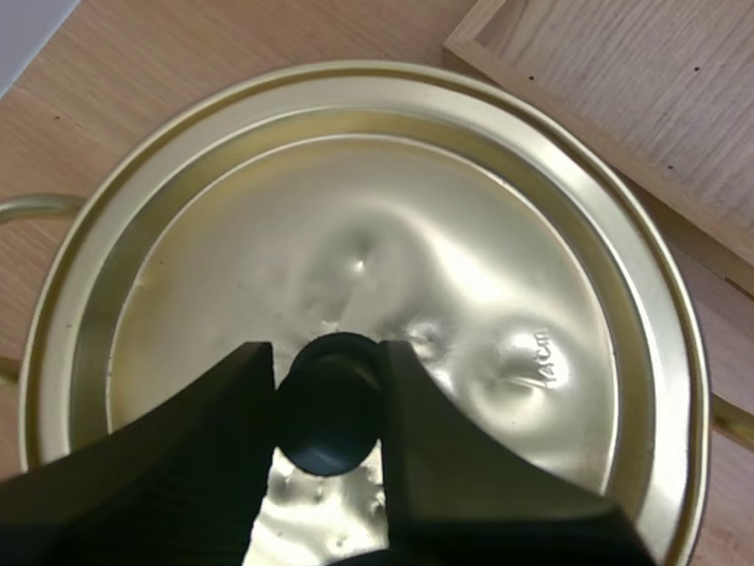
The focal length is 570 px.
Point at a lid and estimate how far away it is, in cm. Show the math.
Pixel: (384, 201)
Edge pixels: (67, 239), (699, 344)
Span in pixels = sqrt((699 - 67)^2 + (344 - 239)^2) = 641 px
Real span: about 16.2 cm
Distance from the camera = focal length * real span / span in pixels = 570 * 16.2 / 641 = 14.4 cm
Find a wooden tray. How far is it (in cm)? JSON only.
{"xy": [664, 15], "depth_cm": 20.8}
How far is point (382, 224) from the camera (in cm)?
14.2
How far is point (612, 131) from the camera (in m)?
0.205
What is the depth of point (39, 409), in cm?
14.8
